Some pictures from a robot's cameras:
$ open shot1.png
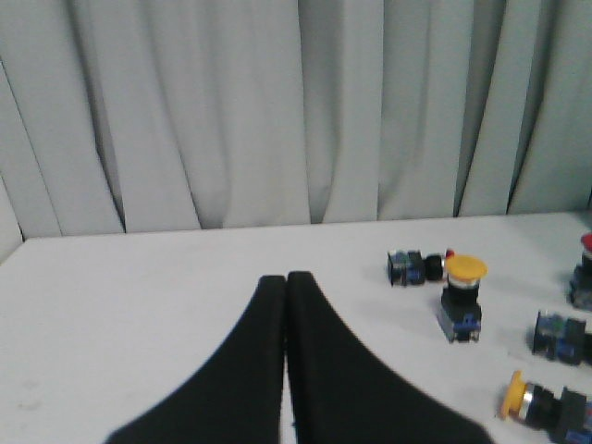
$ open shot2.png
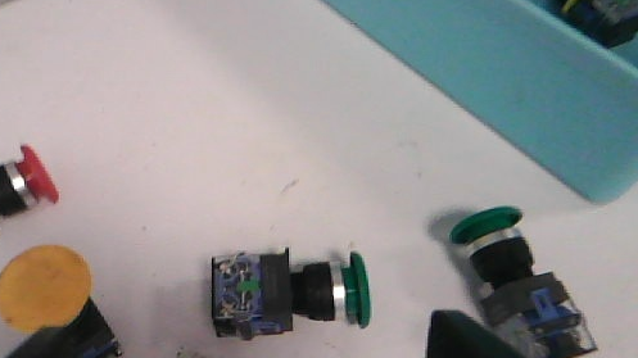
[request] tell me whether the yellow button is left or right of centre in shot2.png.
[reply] left
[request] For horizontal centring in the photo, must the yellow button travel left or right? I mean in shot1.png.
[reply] left
